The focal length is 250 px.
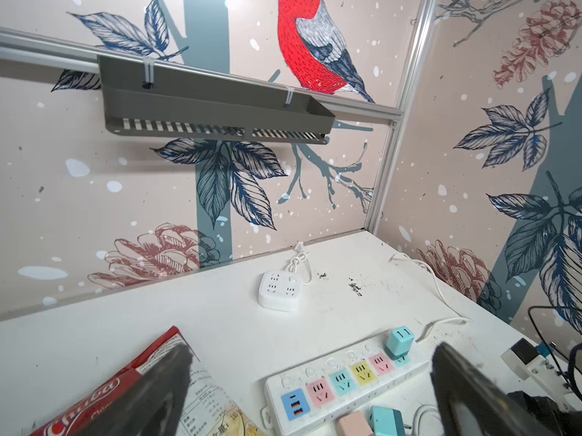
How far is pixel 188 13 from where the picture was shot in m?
0.47

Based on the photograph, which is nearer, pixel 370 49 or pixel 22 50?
pixel 22 50

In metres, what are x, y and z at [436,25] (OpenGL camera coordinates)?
(0.432, 0.531, -0.688)

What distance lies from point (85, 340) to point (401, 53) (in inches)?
39.99

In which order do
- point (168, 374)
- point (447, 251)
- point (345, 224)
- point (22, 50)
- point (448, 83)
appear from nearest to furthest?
point (168, 374) → point (22, 50) → point (448, 83) → point (447, 251) → point (345, 224)

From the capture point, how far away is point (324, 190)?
823mm

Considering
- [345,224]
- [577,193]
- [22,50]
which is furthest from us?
[345,224]

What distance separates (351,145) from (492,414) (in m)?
0.80

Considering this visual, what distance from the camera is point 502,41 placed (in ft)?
1.82

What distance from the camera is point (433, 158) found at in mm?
744

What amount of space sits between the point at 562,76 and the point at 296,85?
58.0 cm

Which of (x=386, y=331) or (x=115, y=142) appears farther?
(x=386, y=331)

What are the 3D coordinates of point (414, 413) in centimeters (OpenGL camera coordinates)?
(20.4, -29.8, -39.5)

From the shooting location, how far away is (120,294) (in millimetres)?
550

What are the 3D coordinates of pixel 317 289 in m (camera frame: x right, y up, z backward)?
(0.069, -0.169, -0.630)

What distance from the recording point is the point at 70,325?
0.48m

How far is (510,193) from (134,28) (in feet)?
2.86

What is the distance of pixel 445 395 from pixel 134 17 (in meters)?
0.61

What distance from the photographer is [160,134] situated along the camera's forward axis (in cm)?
38.8

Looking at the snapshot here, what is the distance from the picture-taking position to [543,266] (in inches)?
21.77

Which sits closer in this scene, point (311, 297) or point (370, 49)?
point (311, 297)

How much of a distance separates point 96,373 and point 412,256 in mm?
871

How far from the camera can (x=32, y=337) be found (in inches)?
17.81
